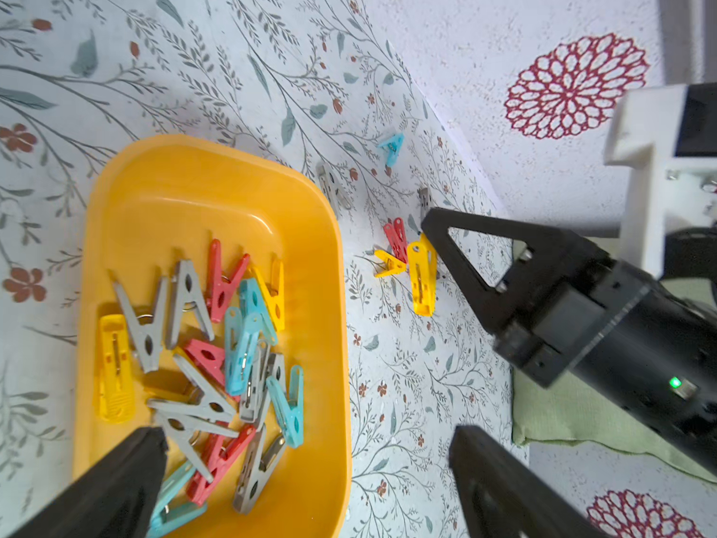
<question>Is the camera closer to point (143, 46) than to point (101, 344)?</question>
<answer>No</answer>
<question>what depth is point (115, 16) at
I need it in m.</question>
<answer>0.196 m</answer>
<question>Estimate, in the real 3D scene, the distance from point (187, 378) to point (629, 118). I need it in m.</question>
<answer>0.272 m</answer>
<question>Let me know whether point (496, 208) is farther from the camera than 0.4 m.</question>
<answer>Yes</answer>
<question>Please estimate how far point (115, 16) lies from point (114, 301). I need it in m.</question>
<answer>0.185 m</answer>
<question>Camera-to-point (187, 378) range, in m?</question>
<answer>0.192 m</answer>
